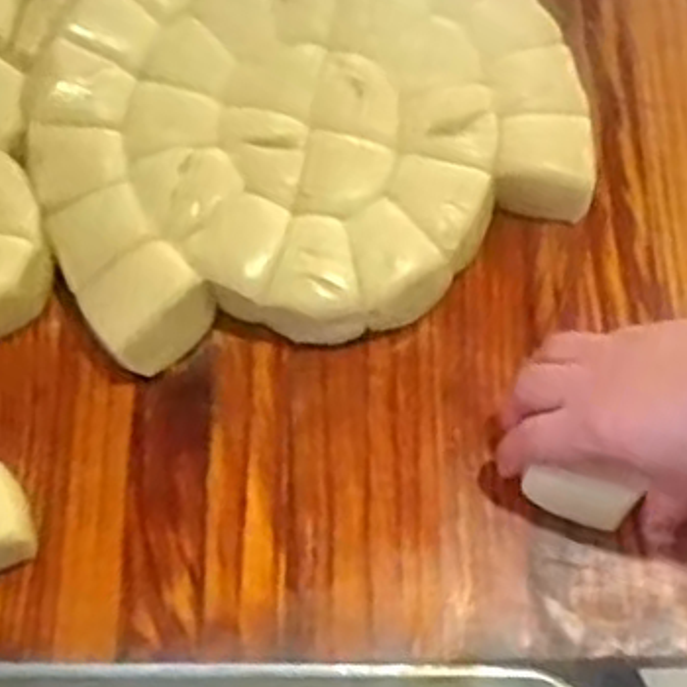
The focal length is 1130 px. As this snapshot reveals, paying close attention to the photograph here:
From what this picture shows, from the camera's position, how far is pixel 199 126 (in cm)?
64.4

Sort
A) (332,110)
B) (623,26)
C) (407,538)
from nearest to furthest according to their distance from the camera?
1. (407,538)
2. (332,110)
3. (623,26)

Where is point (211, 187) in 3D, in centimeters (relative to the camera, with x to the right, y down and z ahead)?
(-7.0, -8.3, 62.7)

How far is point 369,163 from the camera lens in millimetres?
633

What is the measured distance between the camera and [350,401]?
24.40 inches

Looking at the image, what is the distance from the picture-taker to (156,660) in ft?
1.804

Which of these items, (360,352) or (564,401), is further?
(360,352)

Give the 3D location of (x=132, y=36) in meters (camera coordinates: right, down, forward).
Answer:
(-0.118, -0.172, 0.667)

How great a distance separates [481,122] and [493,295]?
3.79 inches

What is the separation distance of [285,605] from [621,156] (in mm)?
334

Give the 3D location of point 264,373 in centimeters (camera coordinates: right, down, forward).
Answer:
(-4.3, 1.7, 62.7)

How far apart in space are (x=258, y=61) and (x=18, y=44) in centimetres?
14.4

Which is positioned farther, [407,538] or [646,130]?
[646,130]

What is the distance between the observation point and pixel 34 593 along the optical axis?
57.6cm

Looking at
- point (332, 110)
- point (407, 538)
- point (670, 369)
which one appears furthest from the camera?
point (332, 110)

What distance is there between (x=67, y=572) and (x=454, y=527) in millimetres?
200

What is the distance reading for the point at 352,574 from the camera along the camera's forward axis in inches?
22.68

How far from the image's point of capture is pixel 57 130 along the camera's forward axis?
64.5cm

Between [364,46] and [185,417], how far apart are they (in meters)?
0.235

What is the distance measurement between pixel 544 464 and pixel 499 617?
0.083 m

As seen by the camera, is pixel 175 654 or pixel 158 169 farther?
pixel 158 169

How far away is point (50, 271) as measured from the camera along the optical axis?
0.631 meters

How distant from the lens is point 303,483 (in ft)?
1.965
